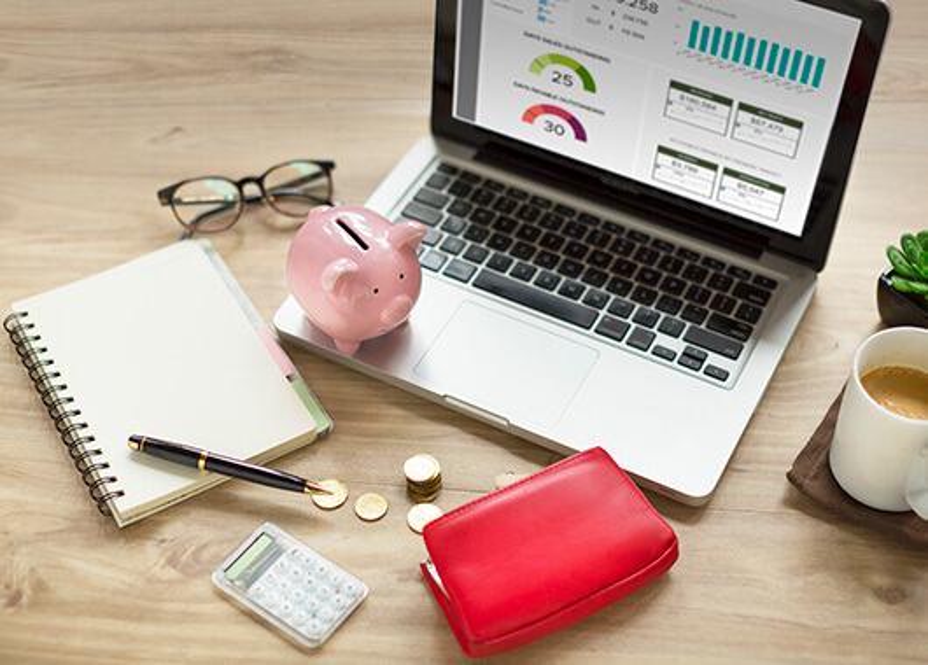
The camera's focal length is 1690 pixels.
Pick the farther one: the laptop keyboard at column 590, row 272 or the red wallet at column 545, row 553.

My answer is the laptop keyboard.

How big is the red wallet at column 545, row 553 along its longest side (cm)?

About 13.5 cm.

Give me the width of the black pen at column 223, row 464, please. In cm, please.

Roughly 1.1 cm.

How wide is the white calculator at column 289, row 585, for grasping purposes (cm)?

5.0 cm or so.

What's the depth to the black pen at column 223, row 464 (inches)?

About 40.4 in.

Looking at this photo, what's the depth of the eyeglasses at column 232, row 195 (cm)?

118.3 cm or so.

